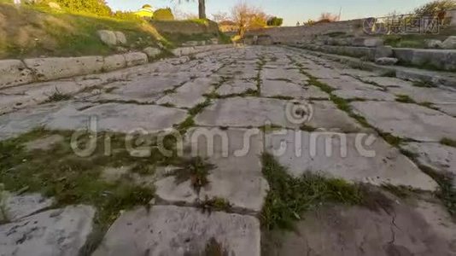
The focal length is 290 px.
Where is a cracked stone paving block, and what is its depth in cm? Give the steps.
Location: (346, 159)
Opposite edges: (266, 142), (436, 184)
Size in pixels = √((436 - 266)² + (184 - 142)²) = 175 px
True size ≈ 95.0 cm
Depth = focal length × true size / size in pixels = 290 × 95.0 / 175 = 157.4 cm
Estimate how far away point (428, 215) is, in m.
1.157
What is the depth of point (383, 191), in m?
1.290
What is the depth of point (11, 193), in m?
1.246
